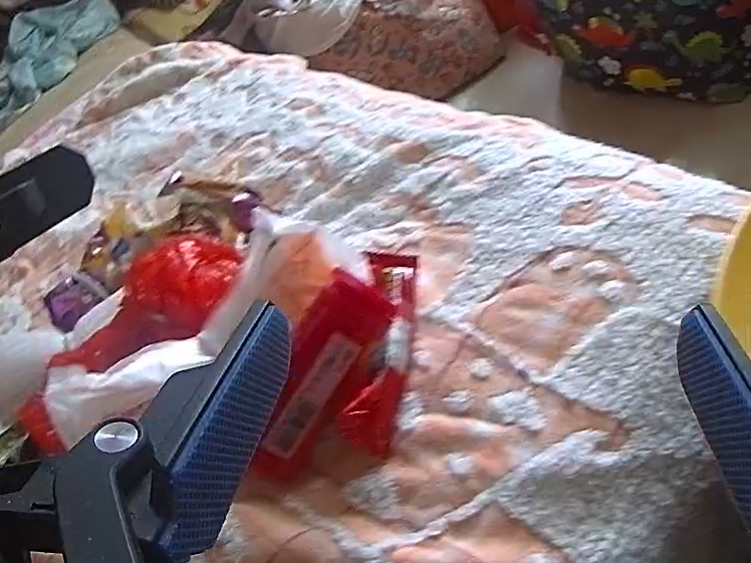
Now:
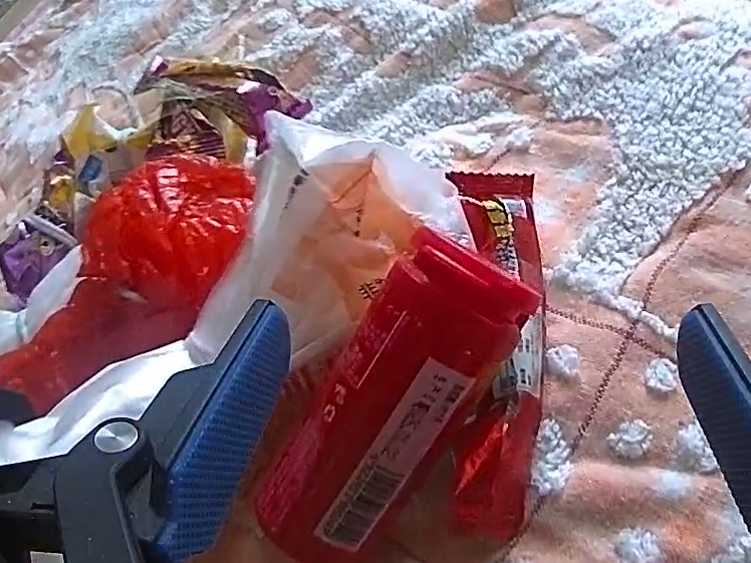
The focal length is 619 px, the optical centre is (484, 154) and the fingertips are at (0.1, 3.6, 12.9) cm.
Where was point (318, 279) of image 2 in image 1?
[280, 298]
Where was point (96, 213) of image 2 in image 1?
[136, 266]
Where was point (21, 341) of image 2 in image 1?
[71, 347]
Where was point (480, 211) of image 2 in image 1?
[381, 273]
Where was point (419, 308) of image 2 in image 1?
[333, 307]
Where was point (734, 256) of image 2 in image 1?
[536, 300]
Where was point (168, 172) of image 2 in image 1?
[187, 243]
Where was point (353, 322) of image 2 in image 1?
[297, 318]
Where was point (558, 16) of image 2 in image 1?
[452, 157]
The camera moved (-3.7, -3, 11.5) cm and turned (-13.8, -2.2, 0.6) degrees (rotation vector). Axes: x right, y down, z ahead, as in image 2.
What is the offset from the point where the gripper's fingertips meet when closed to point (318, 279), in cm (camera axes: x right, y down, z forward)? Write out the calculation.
Match in image 1: (280, 298)
Lens distortion: too large to triangulate
Estimated depth ~ 15.2 cm
Right of the camera ~ -4.2 cm
Down from the camera ~ 3.2 cm
Offset = (right, down, depth) - fingertips = (-4.2, 3.2, 15.2) - (0.1, 3.6, 12.9) = (-4.3, -0.4, 2.3) cm
Would closing now pinch that exact spot? no
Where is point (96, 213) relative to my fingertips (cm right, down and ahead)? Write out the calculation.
Match in image 1: (136, 266)
Lens distortion: too large to triangulate
Estimated depth ~ 18.2 cm
Right of the camera ~ -13.4 cm
Down from the camera ~ 2.0 cm
Offset = (right, down, depth) - fingertips = (-13.4, 2.0, 18.2) - (0.1, 3.6, 12.9) = (-13.5, -1.6, 5.3) cm
Would closing now pinch that exact spot? no
